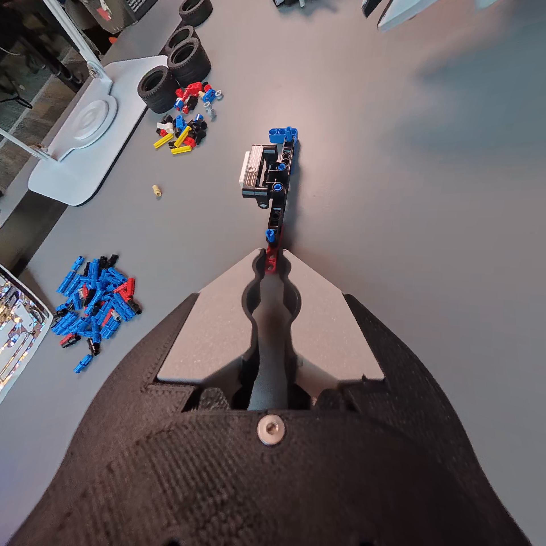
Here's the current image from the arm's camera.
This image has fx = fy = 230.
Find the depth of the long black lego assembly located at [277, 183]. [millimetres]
144 mm

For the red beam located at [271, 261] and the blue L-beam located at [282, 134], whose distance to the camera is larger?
the blue L-beam

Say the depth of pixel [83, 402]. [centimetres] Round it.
18 cm

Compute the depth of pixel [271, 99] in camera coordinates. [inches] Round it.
8 in

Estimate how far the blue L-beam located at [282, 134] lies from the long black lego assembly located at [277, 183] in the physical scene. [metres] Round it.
0.06 m

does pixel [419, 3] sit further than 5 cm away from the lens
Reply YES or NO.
YES

